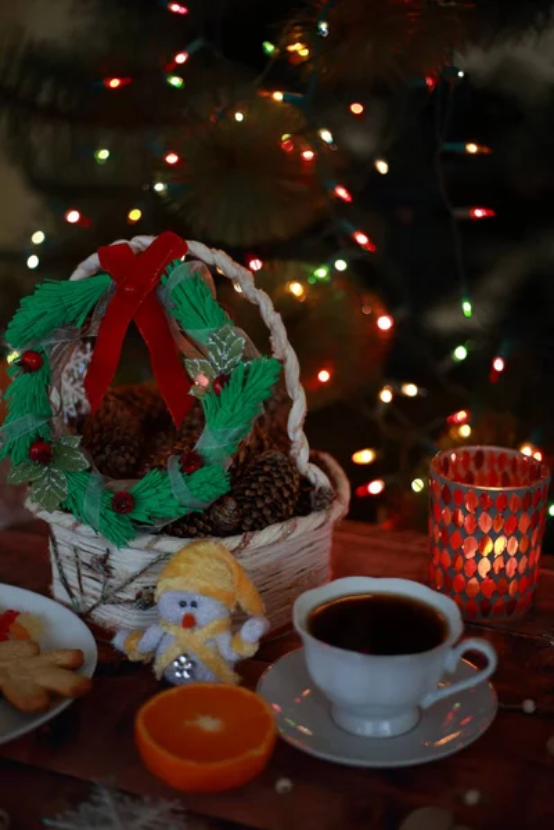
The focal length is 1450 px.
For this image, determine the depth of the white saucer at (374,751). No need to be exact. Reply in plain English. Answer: 854 mm.
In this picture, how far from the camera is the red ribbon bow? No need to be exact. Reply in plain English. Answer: Roughly 1007 mm from the viewpoint.
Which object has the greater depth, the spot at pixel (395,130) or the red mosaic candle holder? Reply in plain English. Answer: That would be the spot at pixel (395,130).
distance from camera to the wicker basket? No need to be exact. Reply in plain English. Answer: That's 978 mm.
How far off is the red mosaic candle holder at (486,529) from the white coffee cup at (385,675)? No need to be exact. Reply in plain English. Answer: Approximately 214 mm.
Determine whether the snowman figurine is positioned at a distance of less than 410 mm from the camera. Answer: no
